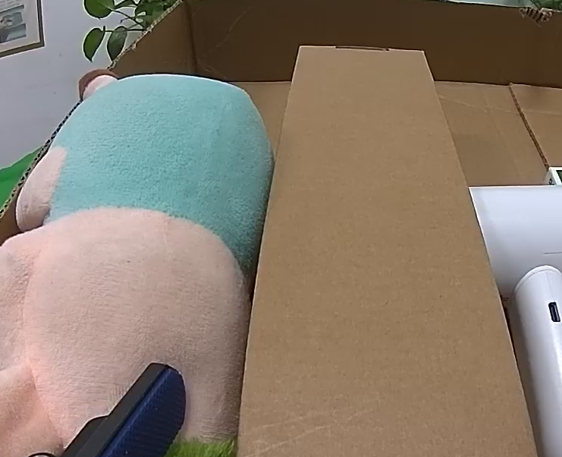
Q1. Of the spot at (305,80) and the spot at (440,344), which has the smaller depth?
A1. The spot at (440,344)

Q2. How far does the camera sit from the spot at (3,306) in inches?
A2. 4.6 inches

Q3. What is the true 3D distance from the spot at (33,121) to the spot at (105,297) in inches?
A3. 58.7 inches

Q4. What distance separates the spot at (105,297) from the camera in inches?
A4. 4.7 inches

